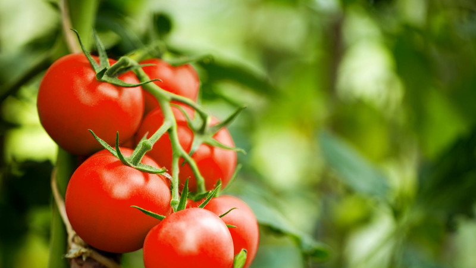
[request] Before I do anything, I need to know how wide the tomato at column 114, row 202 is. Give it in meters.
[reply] About 0.062 m, judging by the image.
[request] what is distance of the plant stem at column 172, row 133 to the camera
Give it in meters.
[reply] 0.418 m or so.
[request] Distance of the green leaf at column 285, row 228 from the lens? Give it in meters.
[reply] The depth is 0.513 m.
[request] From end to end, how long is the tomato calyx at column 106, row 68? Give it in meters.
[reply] It's about 0.055 m long.
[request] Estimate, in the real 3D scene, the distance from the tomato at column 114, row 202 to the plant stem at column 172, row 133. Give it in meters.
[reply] I get 0.062 m.
